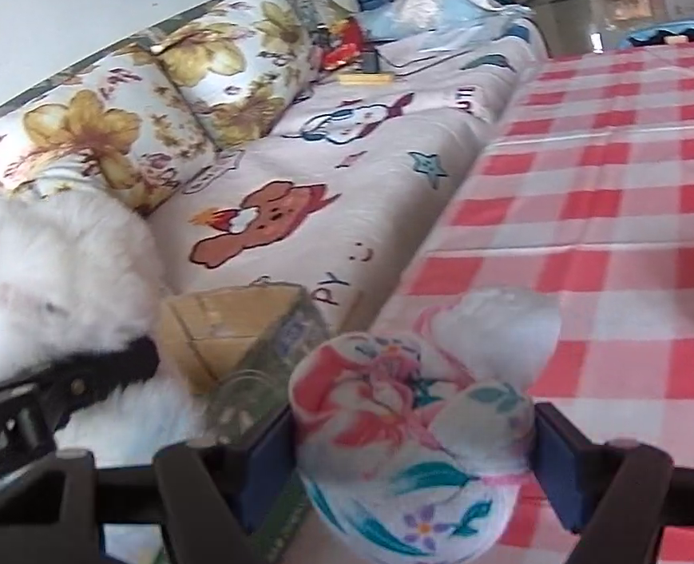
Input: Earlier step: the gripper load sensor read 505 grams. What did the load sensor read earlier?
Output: The load sensor read 505 grams.
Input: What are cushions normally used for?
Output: They are used to make sitting or leaning more comfortable.
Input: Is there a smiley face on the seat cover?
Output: Yes, a small smiley face is printed on it.
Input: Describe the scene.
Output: A gripper holds a rounded white item with a colorful floral pattern beside a table covered in a red and white checkered cloth. To the left is a seat with a cartoon-print cover and flowered cushions. A fluffy white object and an open cardboard box are in the lower left.
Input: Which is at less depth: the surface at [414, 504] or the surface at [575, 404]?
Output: the surface at [414, 504]
